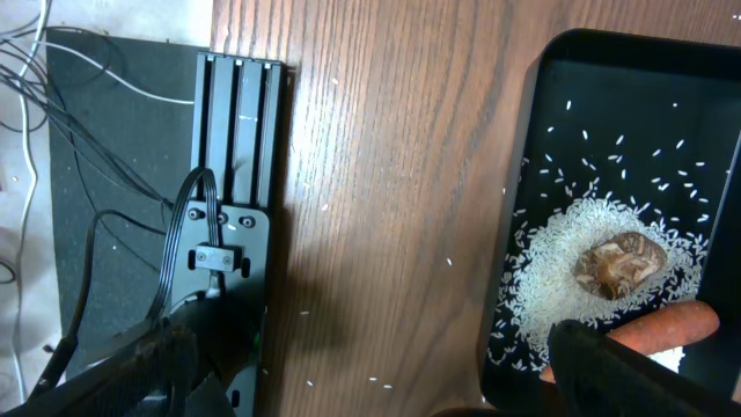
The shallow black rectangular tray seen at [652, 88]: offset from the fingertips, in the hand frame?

Right 20.4 centimetres, up 3.2 centimetres and forward 21.3 centimetres

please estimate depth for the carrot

About 27.7 centimetres

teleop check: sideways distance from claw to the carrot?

Right 23.2 centimetres

